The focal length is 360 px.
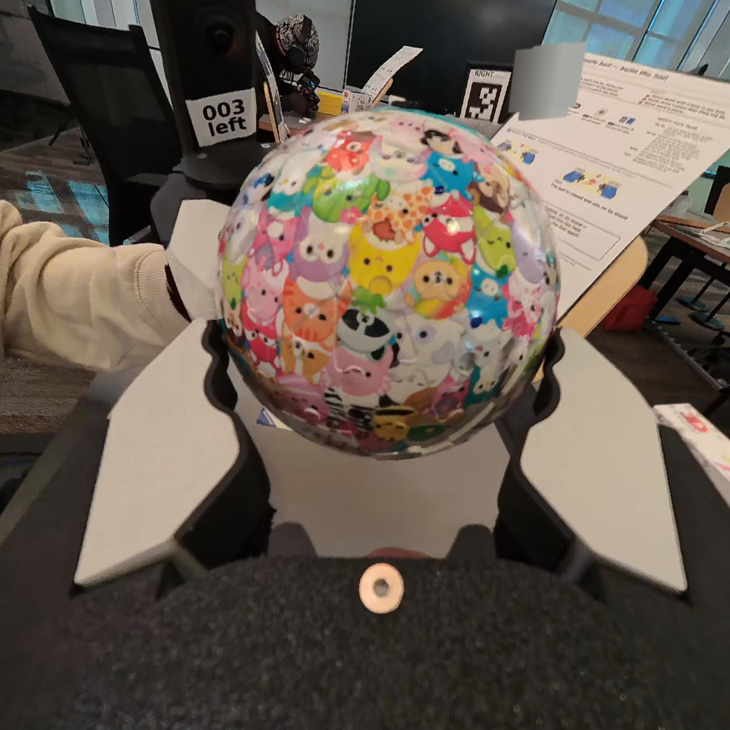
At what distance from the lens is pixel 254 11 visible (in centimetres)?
16.6

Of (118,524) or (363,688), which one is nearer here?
(363,688)

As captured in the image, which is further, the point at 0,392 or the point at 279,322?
the point at 0,392

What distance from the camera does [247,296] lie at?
0.323ft

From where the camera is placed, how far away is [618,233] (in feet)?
1.320

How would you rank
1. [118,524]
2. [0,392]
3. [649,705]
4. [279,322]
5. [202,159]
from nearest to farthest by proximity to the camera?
[649,705]
[118,524]
[279,322]
[202,159]
[0,392]

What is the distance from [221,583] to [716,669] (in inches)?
2.59

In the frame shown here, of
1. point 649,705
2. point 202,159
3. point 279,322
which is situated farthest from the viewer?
point 202,159

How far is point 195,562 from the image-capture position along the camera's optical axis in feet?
0.213

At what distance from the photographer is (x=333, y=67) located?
4.046m

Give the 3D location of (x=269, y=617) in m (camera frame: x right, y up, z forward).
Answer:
(-0.012, -0.032, 0.049)

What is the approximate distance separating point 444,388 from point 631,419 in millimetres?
43

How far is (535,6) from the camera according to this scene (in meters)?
2.785

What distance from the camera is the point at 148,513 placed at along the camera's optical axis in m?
0.066

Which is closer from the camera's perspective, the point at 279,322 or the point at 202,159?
the point at 279,322

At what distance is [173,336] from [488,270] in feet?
1.015

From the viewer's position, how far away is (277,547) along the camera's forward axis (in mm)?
60

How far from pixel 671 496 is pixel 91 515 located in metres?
0.104

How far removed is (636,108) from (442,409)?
1.968ft

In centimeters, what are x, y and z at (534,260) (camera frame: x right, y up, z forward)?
(4.7, 2.9, 9.3)

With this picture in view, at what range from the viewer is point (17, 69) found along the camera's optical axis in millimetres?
3312

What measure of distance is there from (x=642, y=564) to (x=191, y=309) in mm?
155

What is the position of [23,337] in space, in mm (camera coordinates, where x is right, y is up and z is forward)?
(-326, 30, 362)
